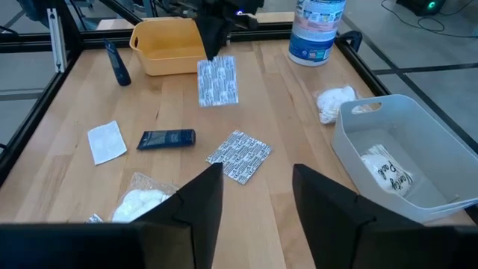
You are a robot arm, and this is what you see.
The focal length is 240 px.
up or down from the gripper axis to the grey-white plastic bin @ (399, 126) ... down
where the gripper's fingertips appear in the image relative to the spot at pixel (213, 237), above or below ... above
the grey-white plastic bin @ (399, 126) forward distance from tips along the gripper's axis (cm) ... 32.3
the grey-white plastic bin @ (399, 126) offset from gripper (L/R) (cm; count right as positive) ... +28.5
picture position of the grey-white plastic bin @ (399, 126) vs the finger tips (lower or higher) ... higher
